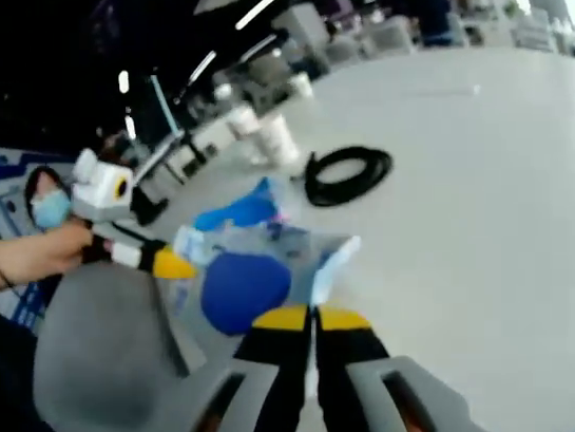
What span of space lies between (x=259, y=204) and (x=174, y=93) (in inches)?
209.04

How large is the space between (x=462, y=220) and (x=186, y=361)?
0.296 meters

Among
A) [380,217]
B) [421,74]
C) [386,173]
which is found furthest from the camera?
[421,74]

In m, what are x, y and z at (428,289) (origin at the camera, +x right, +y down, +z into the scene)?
(0.096, 0.053, 0.126)

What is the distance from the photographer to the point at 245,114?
1.254ft

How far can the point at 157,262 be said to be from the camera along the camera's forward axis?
0.210 meters

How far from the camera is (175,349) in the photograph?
0.685 feet

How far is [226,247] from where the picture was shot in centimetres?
22.4

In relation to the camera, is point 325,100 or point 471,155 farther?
point 325,100

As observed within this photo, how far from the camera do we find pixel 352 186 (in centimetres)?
23.5

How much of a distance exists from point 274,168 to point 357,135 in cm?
15.6

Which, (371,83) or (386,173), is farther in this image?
(371,83)

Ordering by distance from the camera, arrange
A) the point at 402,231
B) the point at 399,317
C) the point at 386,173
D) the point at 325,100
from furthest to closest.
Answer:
the point at 325,100 > the point at 386,173 > the point at 402,231 > the point at 399,317

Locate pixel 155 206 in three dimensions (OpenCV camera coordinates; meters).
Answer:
(-0.435, -0.026, 0.646)

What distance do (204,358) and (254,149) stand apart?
0.364m

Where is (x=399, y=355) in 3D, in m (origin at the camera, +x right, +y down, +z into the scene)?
(0.067, 0.088, 0.107)

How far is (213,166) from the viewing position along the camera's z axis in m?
0.652

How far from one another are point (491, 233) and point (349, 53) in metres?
2.951

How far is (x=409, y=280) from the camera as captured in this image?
0.459 feet

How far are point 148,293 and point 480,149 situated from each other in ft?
1.740

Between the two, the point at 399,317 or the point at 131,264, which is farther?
the point at 131,264

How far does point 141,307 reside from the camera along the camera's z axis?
29.6cm

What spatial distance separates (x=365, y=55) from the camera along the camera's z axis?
2.184 metres
